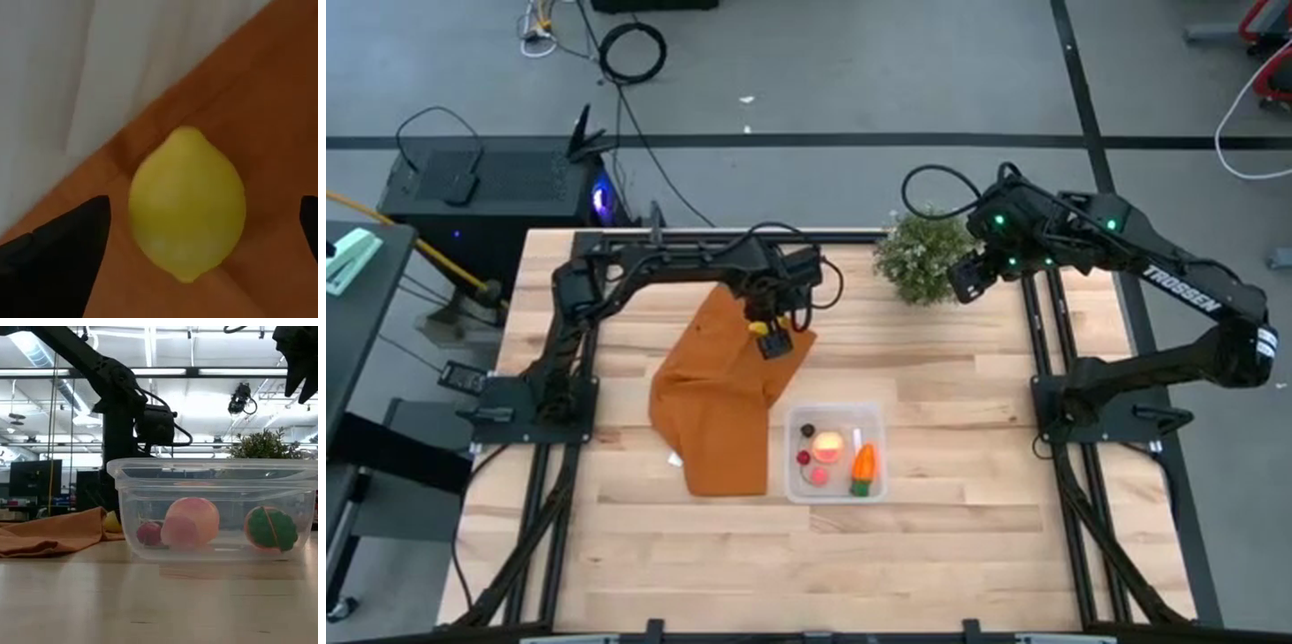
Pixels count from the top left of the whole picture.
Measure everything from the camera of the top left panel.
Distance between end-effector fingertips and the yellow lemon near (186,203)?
About 2.2 cm from the yellow lemon near (186,203).
